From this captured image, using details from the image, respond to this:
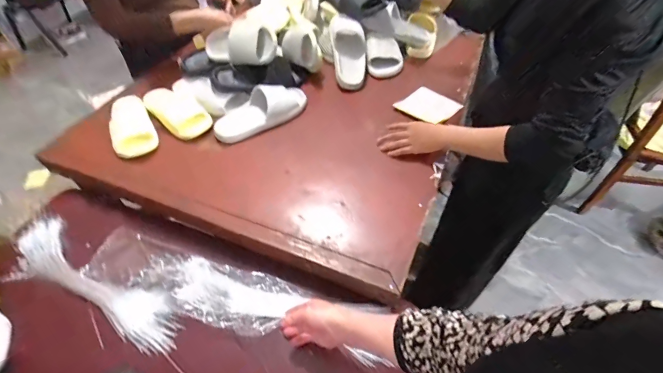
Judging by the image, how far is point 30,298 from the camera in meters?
0.74

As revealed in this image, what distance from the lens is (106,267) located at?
748 mm

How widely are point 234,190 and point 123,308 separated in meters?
0.32

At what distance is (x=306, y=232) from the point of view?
2.379 ft

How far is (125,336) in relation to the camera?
0.68 metres

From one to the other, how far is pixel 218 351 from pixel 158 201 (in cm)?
35.4

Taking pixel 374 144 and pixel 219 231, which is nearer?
pixel 219 231

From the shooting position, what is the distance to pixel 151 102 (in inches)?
40.10

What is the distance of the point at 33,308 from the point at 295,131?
0.69 m

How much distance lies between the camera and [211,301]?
70.1 cm

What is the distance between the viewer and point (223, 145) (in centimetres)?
91.2

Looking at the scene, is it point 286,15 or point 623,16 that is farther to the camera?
point 286,15

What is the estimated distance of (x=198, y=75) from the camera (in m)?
1.09

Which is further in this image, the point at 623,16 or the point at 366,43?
the point at 366,43

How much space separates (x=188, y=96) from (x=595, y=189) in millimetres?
1809

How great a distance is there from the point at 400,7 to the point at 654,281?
148.5 centimetres

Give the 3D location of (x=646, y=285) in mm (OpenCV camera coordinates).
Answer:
(1276, 402, 1415)

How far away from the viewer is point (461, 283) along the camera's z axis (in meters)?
0.90

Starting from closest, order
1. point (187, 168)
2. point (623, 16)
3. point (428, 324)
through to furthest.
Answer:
point (428, 324) → point (623, 16) → point (187, 168)

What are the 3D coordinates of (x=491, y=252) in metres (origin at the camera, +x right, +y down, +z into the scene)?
(0.393, 0.161, 0.856)

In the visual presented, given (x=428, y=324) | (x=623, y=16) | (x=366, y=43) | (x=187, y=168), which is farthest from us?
(x=366, y=43)

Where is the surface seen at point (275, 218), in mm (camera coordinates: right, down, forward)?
(-120, 69, 749)

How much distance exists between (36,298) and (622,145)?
1.97 m
